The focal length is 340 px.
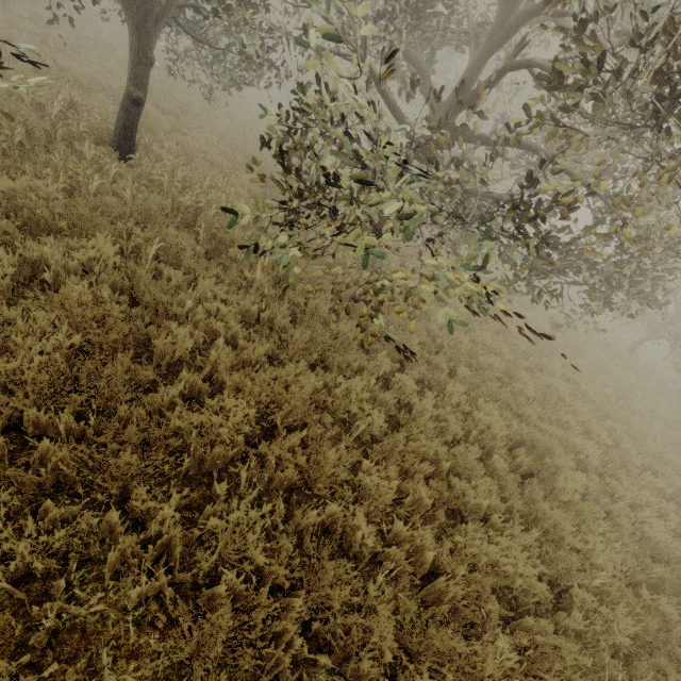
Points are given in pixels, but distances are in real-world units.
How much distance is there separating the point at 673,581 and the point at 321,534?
4704 millimetres

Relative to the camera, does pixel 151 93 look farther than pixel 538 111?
Yes

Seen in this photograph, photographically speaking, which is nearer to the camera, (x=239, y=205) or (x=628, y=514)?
(x=239, y=205)

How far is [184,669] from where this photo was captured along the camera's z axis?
2.29 meters

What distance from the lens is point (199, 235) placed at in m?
5.92

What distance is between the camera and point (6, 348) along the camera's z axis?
127 inches

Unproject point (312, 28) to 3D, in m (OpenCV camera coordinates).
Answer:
(-0.25, -2.72, 2.96)

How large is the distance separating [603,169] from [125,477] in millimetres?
5137

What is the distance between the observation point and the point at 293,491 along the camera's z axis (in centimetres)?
363

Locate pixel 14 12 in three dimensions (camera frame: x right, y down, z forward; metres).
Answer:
(-11.51, -11.58, 12.02)

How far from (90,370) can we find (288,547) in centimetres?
261

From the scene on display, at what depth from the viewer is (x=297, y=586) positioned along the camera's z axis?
2.85m

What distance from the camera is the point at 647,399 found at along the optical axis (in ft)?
37.6

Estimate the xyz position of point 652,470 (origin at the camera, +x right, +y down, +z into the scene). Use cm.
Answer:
(733, 306, 800)

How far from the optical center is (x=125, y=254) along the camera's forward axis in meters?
4.84

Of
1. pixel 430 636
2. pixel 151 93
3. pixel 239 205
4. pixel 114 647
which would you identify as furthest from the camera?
pixel 151 93

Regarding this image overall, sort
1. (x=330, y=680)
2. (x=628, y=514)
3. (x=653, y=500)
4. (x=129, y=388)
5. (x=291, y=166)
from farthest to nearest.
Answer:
(x=653, y=500), (x=628, y=514), (x=291, y=166), (x=129, y=388), (x=330, y=680)

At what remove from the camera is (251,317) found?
5426 millimetres

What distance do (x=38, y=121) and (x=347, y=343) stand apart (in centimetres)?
727

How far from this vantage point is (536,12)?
526 centimetres

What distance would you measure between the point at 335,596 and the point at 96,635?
5.22 ft

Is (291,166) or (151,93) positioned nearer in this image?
(291,166)

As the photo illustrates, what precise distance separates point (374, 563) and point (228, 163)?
10610 millimetres
